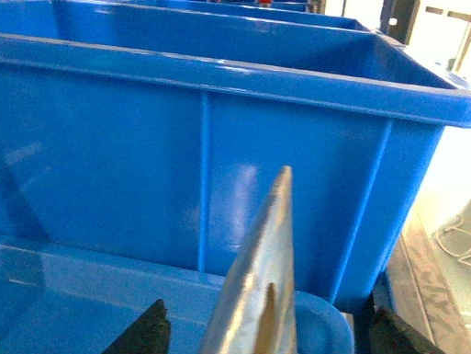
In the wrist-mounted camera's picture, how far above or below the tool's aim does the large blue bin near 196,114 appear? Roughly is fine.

22 millimeters up

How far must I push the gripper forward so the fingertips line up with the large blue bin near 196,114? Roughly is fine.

134 millimeters

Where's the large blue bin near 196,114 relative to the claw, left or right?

left

